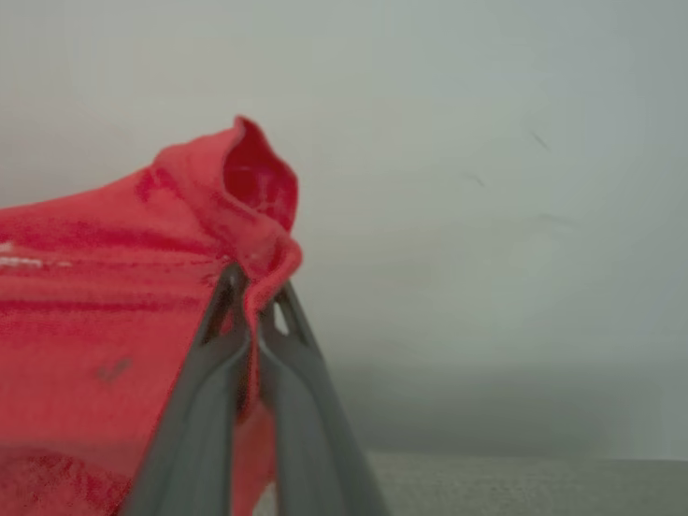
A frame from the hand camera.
Say the depth of the point at <381, 333>. Report lengths in inches. About 14.2 inches
how far apart the point at <660, 0> and the point at <360, 105>
Report lengths in inches. About 5.5 inches
I want the one farther from the camera, the point at <553, 50> or the point at <615, 420>. The point at <615, 420>
please estimate depth for the point at <239, 35>
Report lengths in inches. About 8.0 inches
The point at <615, 420> to the point at <583, 282>, how far? Report lengths in inches. About 8.3 inches
what depth is the point at <360, 105> at
Report lengths in inches. About 9.3 inches
How far off is the point at <553, 50> from the point at <239, 35>? Report lengths in inches. About 5.8 inches
